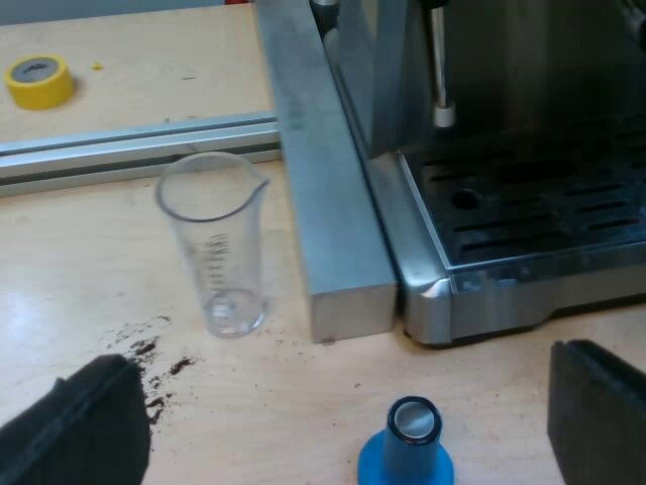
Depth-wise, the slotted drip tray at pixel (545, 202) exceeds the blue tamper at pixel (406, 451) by 0.123 m.
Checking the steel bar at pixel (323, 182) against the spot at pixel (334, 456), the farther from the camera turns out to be the steel bar at pixel (323, 182).
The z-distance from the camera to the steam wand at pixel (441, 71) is 0.378 m.
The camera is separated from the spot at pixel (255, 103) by 0.558 m.
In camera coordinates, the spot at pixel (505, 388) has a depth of 0.366 m.
